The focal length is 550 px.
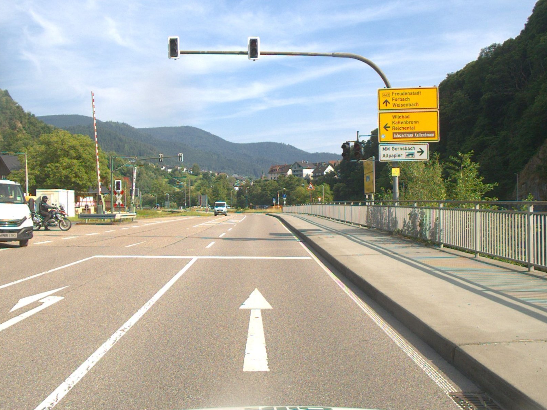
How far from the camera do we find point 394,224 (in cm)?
2017

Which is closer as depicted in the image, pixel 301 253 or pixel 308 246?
pixel 301 253

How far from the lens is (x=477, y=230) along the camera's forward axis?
40.8 ft

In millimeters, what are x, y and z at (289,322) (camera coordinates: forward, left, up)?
(7209, -206, -1452)

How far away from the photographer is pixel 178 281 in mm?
10854

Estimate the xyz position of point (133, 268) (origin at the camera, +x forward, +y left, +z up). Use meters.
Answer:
(12.94, 3.30, -1.43)

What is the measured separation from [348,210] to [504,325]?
24.2 metres

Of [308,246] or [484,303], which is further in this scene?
[308,246]

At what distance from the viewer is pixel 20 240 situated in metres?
17.9

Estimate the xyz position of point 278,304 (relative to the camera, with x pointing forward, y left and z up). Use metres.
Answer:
(8.44, -0.08, -1.45)

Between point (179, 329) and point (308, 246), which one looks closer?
point (179, 329)

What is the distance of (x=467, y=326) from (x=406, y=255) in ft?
23.7

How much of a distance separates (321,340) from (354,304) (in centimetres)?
231

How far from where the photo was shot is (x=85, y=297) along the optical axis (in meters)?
9.00

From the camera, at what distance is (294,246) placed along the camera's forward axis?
62.3ft

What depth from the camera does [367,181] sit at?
25.0m

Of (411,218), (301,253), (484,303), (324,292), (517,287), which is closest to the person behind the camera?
(484,303)

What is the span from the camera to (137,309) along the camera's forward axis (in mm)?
8015

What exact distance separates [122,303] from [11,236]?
10989mm

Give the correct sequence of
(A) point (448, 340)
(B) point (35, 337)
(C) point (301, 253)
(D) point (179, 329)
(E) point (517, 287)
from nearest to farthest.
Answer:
(A) point (448, 340)
(B) point (35, 337)
(D) point (179, 329)
(E) point (517, 287)
(C) point (301, 253)

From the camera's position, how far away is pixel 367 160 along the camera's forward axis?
2478cm

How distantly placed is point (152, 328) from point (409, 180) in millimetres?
17134

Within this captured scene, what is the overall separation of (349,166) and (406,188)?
10.5 feet
